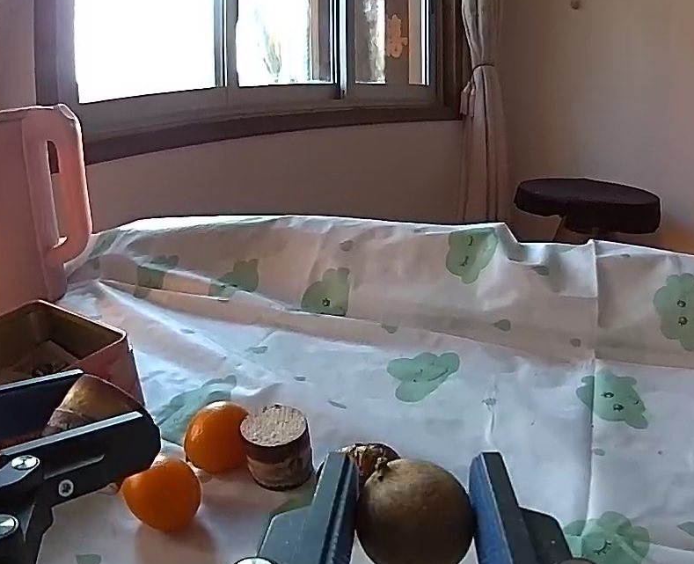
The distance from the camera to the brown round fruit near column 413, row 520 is 9.9 centimeters.
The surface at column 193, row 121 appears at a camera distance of 147.3 centimeters.
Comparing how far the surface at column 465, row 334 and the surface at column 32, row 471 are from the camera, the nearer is the surface at column 32, row 471.
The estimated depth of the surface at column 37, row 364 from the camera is 37.5 centimeters.
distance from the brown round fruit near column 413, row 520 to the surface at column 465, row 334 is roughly 30.4 centimeters
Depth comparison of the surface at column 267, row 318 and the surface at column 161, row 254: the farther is the surface at column 161, row 254.
